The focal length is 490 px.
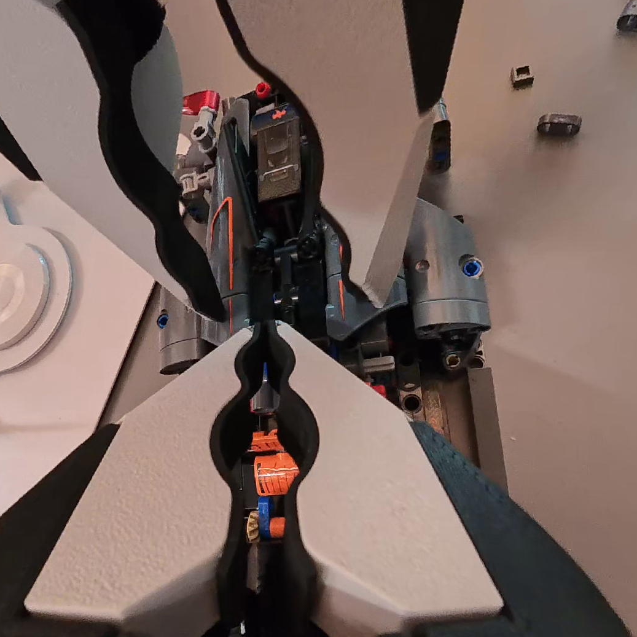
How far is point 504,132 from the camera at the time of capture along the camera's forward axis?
233 mm

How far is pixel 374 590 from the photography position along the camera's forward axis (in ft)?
0.204

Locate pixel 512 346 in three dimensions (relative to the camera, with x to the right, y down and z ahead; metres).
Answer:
(0.073, 0.012, 0.199)

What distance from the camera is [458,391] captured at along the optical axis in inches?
7.63

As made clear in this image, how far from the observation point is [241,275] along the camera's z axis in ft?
0.544

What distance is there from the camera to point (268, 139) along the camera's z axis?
184 mm

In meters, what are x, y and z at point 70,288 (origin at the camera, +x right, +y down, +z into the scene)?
(-0.130, -0.015, 0.249)

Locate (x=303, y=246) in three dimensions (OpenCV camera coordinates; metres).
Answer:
(-0.006, -0.022, 0.163)

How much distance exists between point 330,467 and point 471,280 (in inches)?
4.13

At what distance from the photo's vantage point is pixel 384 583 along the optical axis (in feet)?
0.208

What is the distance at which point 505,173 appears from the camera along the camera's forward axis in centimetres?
22.6

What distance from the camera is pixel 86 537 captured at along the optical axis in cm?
6.6

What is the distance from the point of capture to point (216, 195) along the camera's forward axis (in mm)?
181
